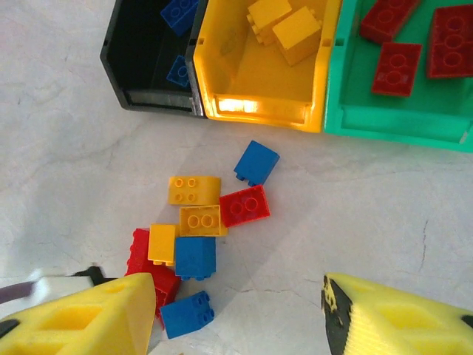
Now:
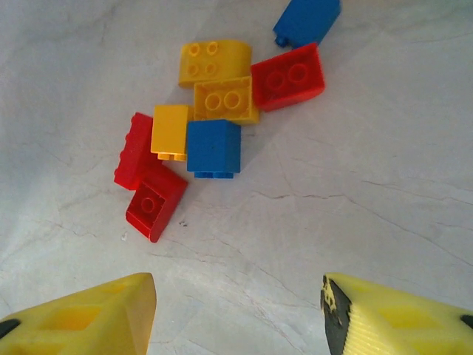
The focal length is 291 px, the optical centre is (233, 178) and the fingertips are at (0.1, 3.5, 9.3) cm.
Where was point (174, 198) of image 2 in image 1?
[172, 292]
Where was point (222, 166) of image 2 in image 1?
[200, 271]
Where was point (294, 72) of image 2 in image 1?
[248, 203]
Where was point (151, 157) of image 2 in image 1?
[149, 262]
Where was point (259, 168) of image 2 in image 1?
[230, 268]
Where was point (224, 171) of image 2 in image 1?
[202, 276]
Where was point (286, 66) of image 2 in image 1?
[243, 199]
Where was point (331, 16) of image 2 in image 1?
[271, 163]
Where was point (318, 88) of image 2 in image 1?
[265, 216]
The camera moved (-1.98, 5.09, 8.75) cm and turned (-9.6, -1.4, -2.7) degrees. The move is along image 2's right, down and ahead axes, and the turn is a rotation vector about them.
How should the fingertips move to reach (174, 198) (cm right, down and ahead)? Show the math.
Match in image 1: (172, 292)
Lens distortion: small
Corrected for the turn = (172, 292) rotated by (9.6, 1.4, 2.7) degrees = (178, 236)
Shift in y = 236 - 198 = 38 px
Pixels from centre = 236 - 178 = 58 px
Depth = (focal length * move down - pixels from centre * move ahead) / shift = (291 * 5.09 - 58 * 8.75) / 38 = (1481.19 - 507.5) / 38 = 973.69 / 38 = 25.6 cm
Right of the camera = (x - centre x) * depth / focal length = (174 - 233) * 25.6 / 291 = -5.2 cm
Down from the camera = (y - centre y) * depth / focal length = (198 - 178) * 25.6 / 291 = 1.8 cm
Offset = (right, down, depth) - fingertips = (-5.2, 1.8, 25.6) - (0.1, 3.5, 9.3) = (-5.3, -1.7, 16.3) cm
Would the fingertips close on that exact spot? no
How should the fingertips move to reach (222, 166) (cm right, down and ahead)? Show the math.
Match in image 1: (200, 271)
Lens distortion: small
Corrected for the turn = (200, 271) rotated by (9.6, 1.4, 2.7) degrees = (205, 218)
Shift in y = 218 - 166 = 52 px
Pixels from centre = 218 - 178 = 40 px
Depth = (focal length * move down - pixels from centre * move ahead) / shift = (291 * 5.09 - 40 * 8.75) / 52 = (1481.19 - 350) / 52 = 1131.19 / 52 = 21.8 cm
Right of the camera = (x - centre x) * depth / focal length = (222 - 233) * 21.8 / 291 = -0.8 cm
Down from the camera = (y - centre y) * depth / focal length = (166 - 178) * 21.8 / 291 = -0.9 cm
Offset = (right, down, depth) - fingertips = (-0.8, -0.9, 21.8) - (0.1, 3.5, 9.3) = (-0.9, -4.4, 12.5) cm
Would the fingertips close on that exact spot? no
